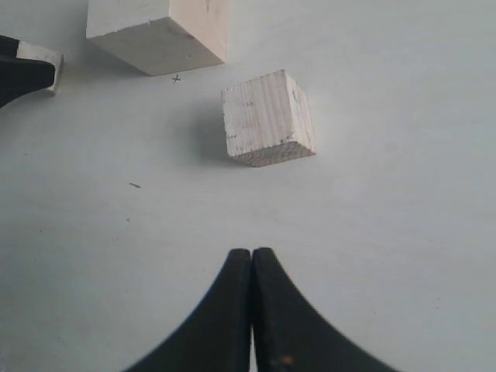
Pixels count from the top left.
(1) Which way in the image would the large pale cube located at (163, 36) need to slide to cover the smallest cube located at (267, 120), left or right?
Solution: right
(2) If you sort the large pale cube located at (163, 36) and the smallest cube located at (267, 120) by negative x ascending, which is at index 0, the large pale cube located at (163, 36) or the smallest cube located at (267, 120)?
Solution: the smallest cube
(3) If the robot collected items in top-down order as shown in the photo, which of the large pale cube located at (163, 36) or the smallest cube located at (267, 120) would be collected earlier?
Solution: the large pale cube
